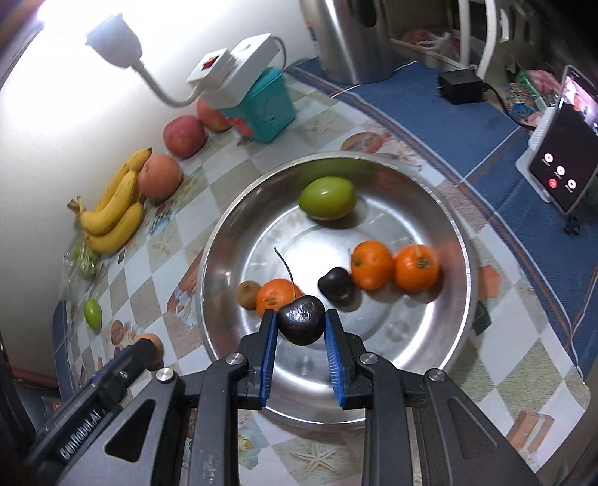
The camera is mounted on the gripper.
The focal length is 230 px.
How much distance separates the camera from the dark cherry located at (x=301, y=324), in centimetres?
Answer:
11.5 cm
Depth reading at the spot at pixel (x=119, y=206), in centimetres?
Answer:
28.5 cm
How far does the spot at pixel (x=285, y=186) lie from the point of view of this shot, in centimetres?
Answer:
22.1 cm
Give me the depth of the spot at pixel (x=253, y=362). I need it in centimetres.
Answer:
7.8 cm
